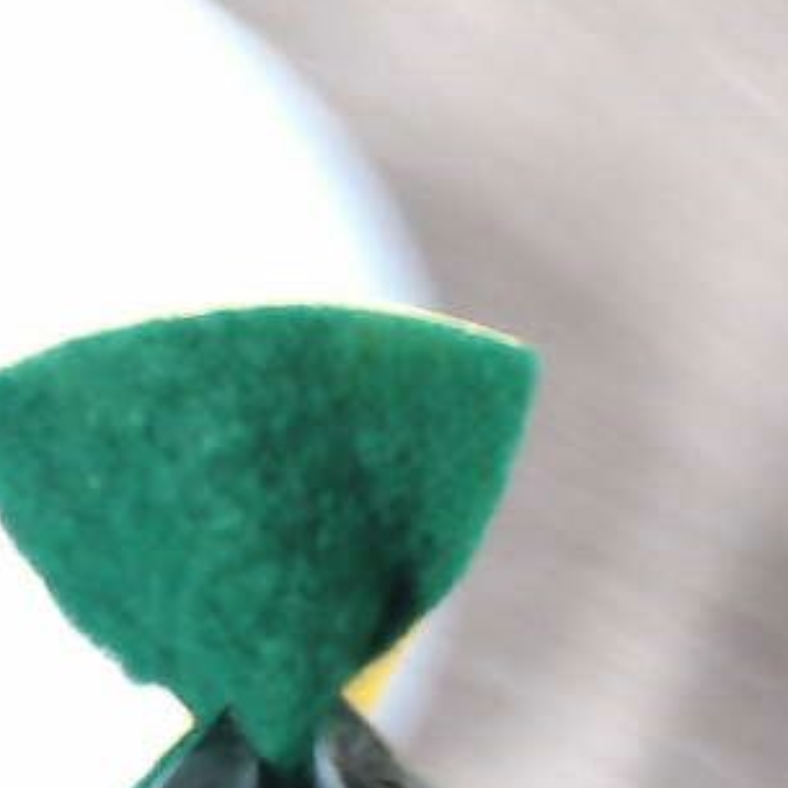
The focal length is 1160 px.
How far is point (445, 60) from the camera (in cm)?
36.4
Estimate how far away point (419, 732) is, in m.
0.293
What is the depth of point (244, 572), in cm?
12.4
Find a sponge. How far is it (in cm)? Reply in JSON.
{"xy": [251, 489], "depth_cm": 12.5}
